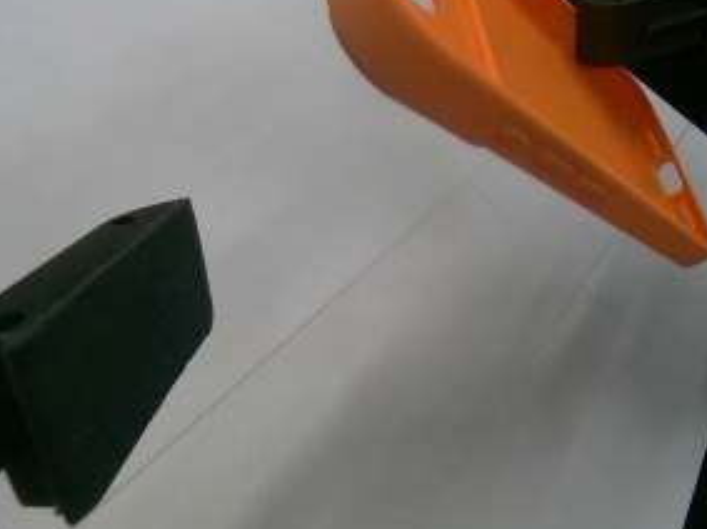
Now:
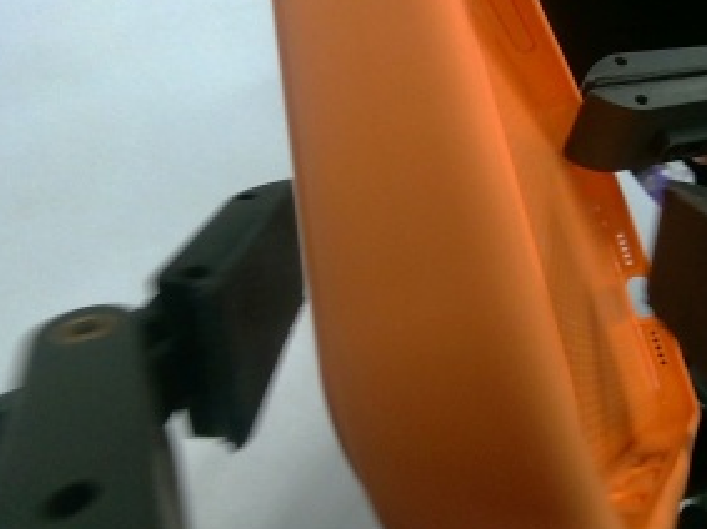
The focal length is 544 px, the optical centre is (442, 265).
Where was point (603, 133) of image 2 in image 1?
moved
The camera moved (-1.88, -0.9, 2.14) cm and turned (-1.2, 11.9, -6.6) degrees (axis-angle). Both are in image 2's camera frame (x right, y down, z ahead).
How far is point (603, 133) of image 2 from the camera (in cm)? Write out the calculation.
In image 1: it moved, so can't triangulate
Depth by eye ~ 12.7 cm
